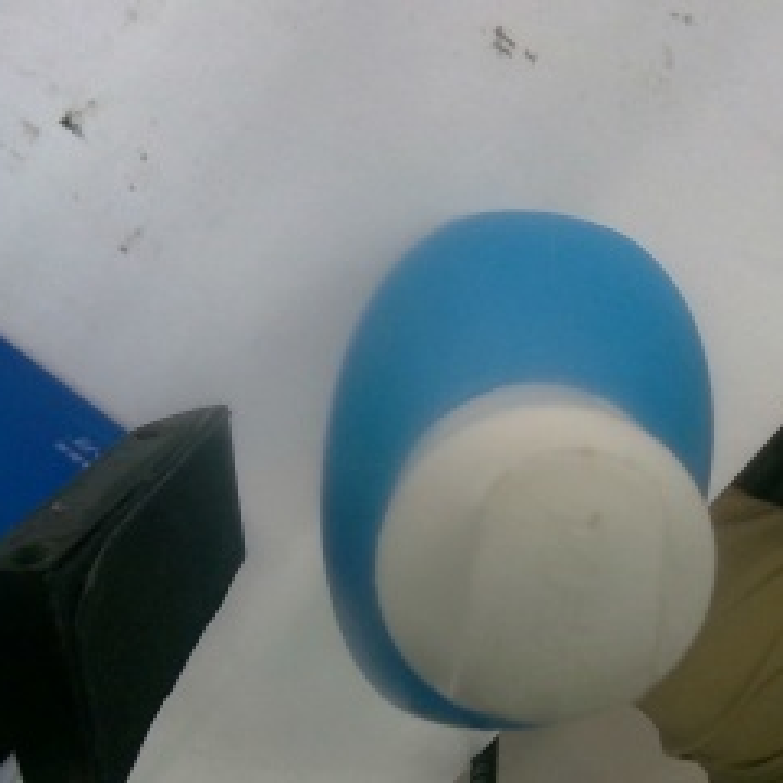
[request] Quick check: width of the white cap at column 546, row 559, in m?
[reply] 0.031 meters
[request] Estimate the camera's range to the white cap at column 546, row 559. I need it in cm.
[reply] 5.9 centimeters
